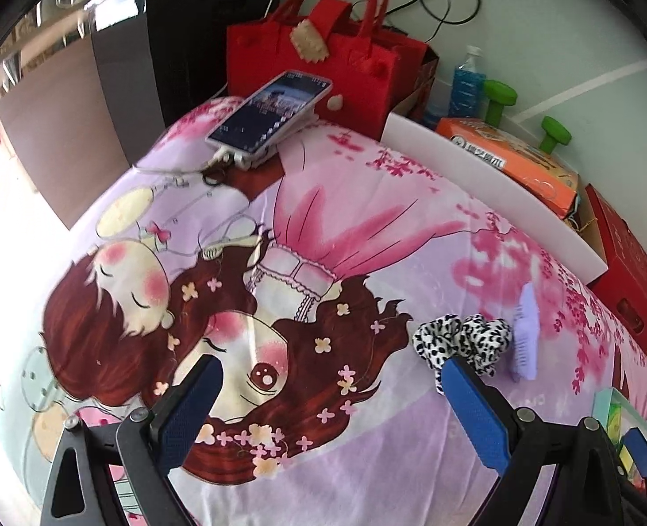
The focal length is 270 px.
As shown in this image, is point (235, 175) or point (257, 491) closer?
point (257, 491)

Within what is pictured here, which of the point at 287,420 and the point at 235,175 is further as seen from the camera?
the point at 235,175

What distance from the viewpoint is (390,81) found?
278 mm

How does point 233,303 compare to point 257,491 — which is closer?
point 257,491

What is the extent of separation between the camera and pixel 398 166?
306 millimetres

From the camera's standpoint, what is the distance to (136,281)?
0.590 ft

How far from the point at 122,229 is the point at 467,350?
0.296m

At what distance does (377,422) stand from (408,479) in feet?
0.171

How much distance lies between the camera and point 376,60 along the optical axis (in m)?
0.268

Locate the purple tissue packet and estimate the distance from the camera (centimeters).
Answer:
[526,331], 13.5 centimeters

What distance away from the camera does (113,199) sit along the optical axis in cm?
21.8

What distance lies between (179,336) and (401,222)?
0.720ft

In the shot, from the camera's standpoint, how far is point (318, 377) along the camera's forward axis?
175mm

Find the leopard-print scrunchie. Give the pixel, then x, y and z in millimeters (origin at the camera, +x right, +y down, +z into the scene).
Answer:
(462,338), at (101, 54, 174)

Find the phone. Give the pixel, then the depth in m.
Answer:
(270, 110), 0.278 m

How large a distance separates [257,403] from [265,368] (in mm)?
26

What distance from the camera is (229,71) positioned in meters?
0.363

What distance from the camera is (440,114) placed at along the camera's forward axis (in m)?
0.485

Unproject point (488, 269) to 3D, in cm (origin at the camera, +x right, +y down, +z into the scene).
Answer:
(16.9, 0.5, 24.2)

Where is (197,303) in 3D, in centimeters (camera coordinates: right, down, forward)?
(-9.5, 2.9, 18.7)
